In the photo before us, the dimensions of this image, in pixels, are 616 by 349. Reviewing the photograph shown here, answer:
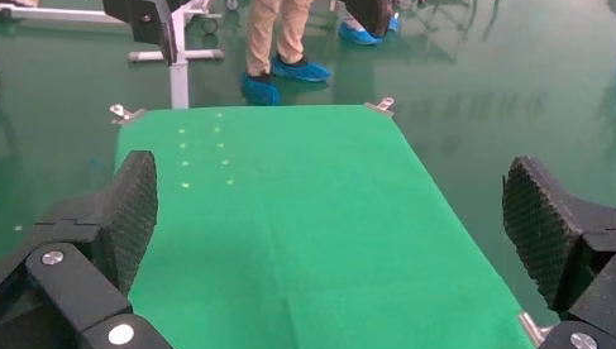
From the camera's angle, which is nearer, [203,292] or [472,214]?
[203,292]

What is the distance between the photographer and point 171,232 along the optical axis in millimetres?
914

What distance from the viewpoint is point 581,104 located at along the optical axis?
2.656 meters

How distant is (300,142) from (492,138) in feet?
4.976

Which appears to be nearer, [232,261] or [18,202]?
[232,261]

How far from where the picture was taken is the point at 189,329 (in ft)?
2.498

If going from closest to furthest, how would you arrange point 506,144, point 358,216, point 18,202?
point 358,216
point 18,202
point 506,144

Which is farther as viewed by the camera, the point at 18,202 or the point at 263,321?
the point at 18,202

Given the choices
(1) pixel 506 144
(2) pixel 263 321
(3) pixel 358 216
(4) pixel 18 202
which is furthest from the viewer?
(1) pixel 506 144

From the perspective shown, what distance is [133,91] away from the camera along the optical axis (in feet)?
7.810

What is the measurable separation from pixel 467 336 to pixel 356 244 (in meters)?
0.221

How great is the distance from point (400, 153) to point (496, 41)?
243.2 cm

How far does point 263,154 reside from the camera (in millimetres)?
1091

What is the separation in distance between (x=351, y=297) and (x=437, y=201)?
10.76 inches

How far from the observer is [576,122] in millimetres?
2529

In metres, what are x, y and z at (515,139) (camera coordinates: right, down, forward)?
(0.898, -0.154, 2.400)

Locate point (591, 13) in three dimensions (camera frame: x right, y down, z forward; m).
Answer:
(1.893, -1.081, 3.639)

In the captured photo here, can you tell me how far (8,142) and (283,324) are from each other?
5.631 feet

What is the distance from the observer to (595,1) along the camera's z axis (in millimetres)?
3817

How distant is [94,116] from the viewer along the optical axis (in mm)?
2212

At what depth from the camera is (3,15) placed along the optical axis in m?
2.999

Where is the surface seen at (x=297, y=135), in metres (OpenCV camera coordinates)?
(-0.022, -0.082, 1.148)

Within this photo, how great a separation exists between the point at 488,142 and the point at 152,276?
1.869 meters
